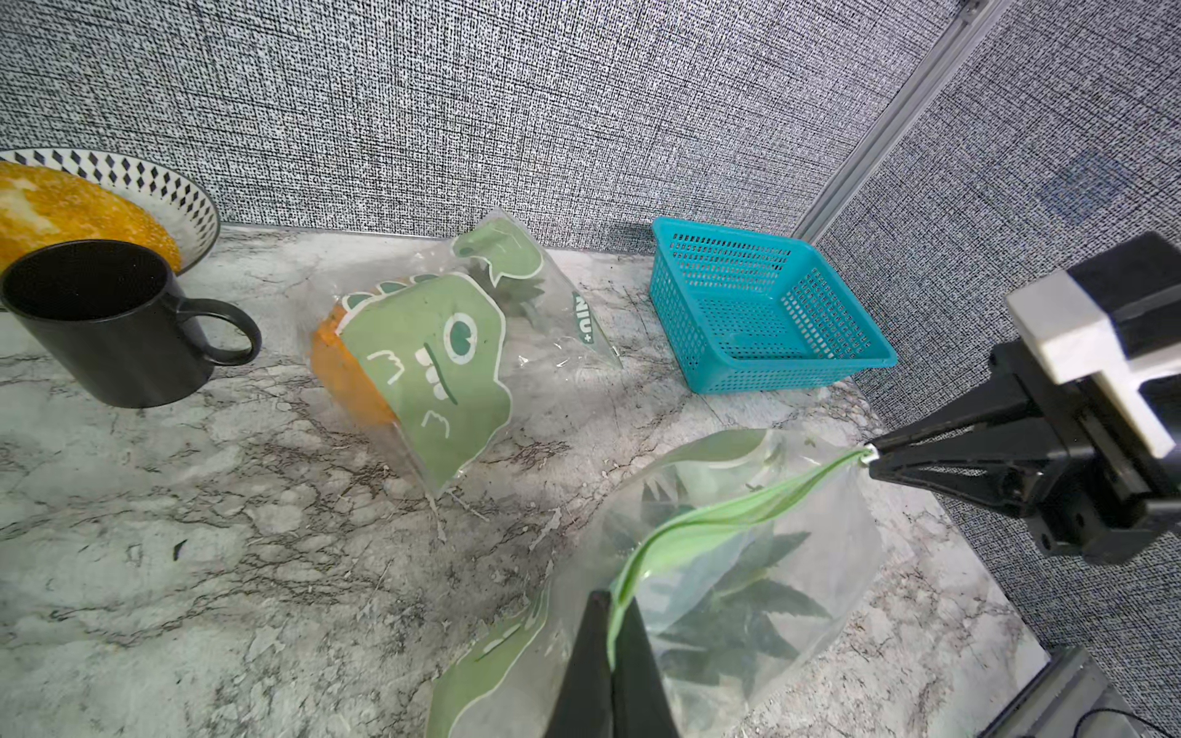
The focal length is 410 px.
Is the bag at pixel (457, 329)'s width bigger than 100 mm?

yep

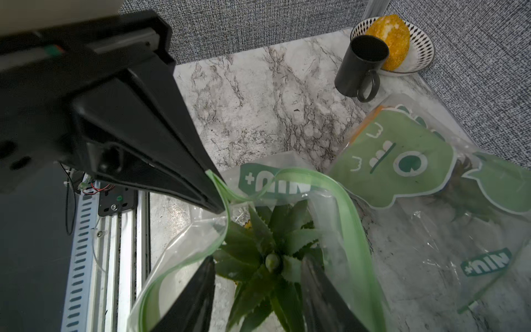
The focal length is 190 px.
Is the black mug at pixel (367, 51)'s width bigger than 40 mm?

yep

